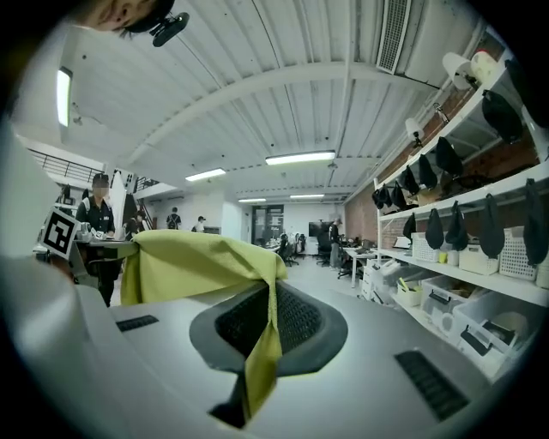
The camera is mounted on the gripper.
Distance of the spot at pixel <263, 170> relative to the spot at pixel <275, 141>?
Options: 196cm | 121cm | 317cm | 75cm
121cm
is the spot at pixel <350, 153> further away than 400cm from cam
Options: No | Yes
No
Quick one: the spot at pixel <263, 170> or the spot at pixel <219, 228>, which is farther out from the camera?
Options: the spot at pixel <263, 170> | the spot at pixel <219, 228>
the spot at pixel <219, 228>
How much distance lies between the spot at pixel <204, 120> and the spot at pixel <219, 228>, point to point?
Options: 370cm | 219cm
370cm
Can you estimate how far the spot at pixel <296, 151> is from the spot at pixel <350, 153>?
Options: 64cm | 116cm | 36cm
116cm
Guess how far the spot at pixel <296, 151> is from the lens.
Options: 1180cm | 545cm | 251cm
251cm
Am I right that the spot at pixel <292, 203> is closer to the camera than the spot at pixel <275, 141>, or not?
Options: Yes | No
No
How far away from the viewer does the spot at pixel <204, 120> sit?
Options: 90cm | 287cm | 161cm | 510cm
161cm
